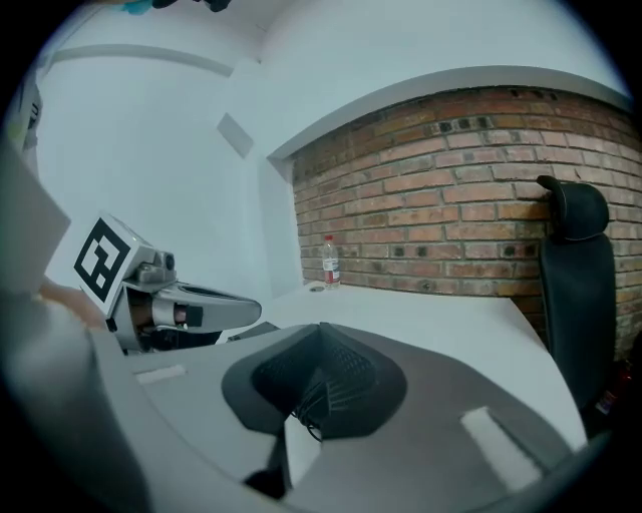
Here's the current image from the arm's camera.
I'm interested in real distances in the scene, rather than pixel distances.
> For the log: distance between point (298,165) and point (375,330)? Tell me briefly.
Point (298,165) and point (375,330) sit about 812 mm from each other.
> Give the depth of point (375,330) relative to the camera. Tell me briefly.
The range from the camera to point (375,330) is 326 mm.
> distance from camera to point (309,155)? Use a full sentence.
In this image, the depth of point (309,155) is roughly 694 mm.
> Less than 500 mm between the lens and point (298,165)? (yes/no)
No
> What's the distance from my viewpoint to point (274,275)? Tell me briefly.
The z-distance from the camera to point (274,275) is 721 mm.
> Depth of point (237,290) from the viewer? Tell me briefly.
By my estimate, point (237,290) is 660 mm from the camera.
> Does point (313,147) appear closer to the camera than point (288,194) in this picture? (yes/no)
Yes
